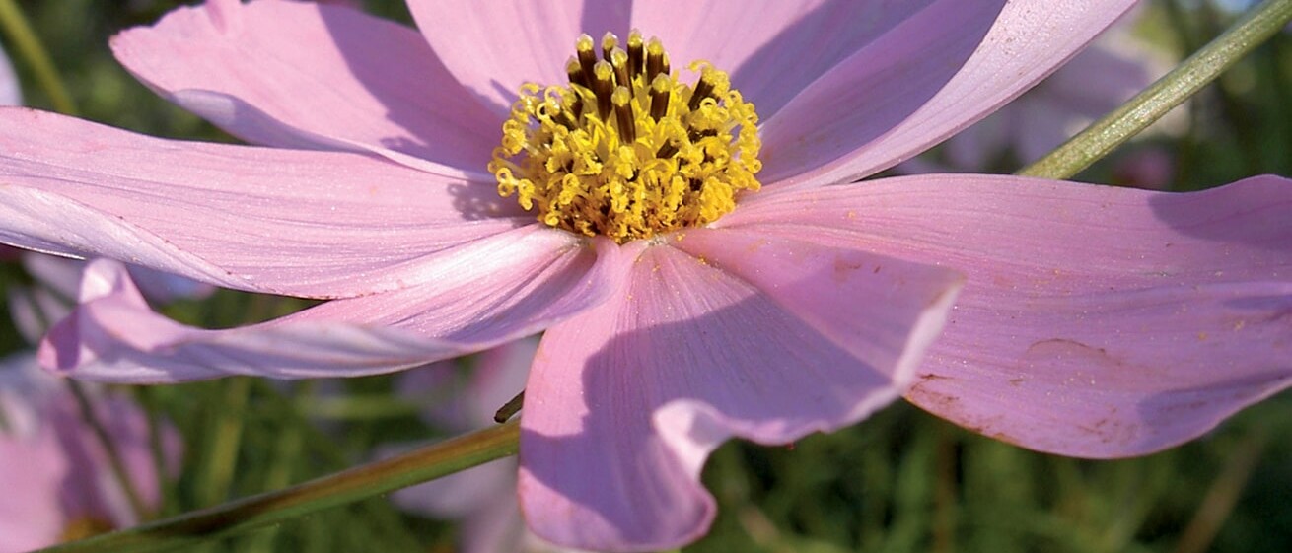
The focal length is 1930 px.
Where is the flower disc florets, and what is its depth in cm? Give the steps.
Location: (628, 145)
Endpoints: (494, 150), (757, 140)
Apparent size = √((757 - 494)² + (150 - 140)²) = 263 px
Physical size ≈ 1.4 cm
Depth = focal length × physical size / apparent size = 1930 × 1.4 / 263 = 10.3 cm
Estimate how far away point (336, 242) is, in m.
0.097
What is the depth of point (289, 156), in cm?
10.0
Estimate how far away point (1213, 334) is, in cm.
8.3
